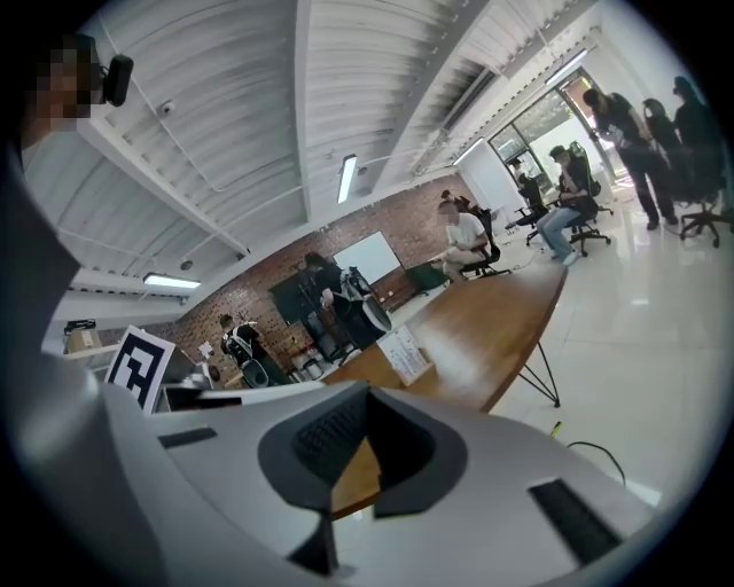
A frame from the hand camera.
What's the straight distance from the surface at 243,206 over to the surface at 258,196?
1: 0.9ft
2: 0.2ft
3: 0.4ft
1
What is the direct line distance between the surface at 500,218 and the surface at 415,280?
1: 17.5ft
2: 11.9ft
2
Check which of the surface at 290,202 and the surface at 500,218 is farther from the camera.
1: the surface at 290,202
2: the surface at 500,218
2
